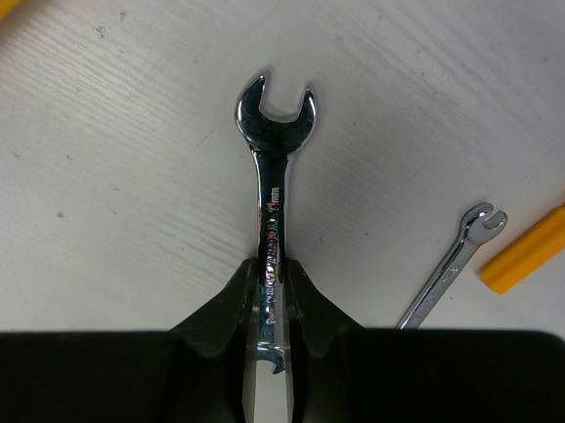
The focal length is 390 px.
**What's the z-distance of the spot at (267, 318) from the camera? A rough figure will do. Tell me briefly.**
Its depth is about 16 cm.

**The spot at (36, 99) closer than 5 cm to the lens? Write 1 for yes and 0 for no.**
0

**Which one's nearer, the spot at (489, 182) or the spot at (283, 408)? Tell me briefly.**
Pretty sure it's the spot at (489, 182).

**Taking 6 cm as the threshold, is the spot at (65, 39) beyond it from the camera? Write 1 for yes and 0 for no.**
1

